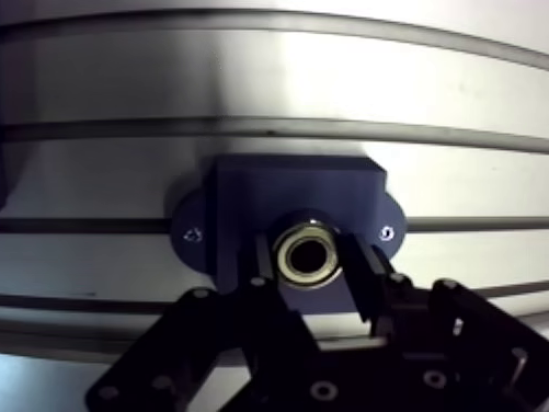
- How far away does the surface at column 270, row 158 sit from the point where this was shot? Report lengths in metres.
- approx. 0.189 m
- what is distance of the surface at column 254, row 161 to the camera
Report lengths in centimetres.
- approx. 18.3 cm
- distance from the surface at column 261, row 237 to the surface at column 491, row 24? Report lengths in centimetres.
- approx. 16.2 cm
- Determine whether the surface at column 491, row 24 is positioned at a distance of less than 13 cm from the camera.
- no
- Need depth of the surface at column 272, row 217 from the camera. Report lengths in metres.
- approx. 0.183 m
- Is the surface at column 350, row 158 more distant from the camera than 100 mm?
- yes
